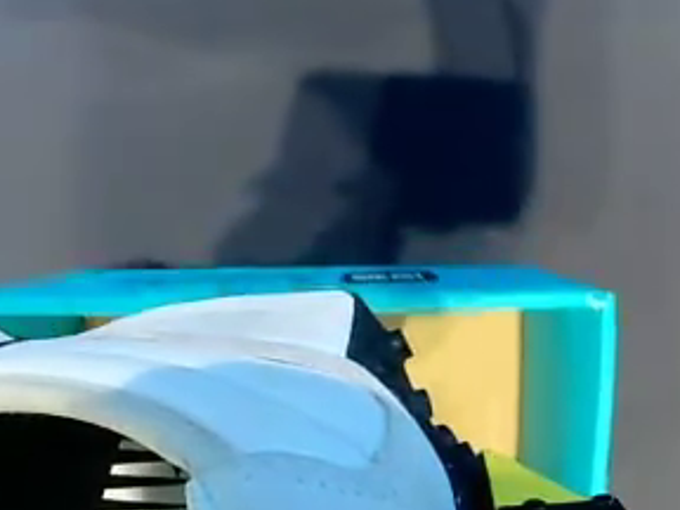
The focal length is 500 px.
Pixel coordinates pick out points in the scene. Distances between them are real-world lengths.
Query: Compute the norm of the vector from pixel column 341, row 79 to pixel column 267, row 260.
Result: The distance from pixel column 341, row 79 to pixel column 267, row 260 is 14.7 centimeters.
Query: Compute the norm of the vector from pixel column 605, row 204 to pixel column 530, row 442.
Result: The distance from pixel column 605, row 204 to pixel column 530, row 442 is 19.9 centimeters.
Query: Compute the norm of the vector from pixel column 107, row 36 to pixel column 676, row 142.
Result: The distance from pixel column 107, row 36 to pixel column 676, row 142 is 50.0 centimeters.
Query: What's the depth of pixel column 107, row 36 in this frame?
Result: Along the camera's viewing axis, pixel column 107, row 36 is 37.2 centimeters out.
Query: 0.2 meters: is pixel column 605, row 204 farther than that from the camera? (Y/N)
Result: Y
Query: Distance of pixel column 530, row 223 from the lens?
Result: From the viewpoint of this photo, pixel column 530, row 223 is 36.0 centimeters away.
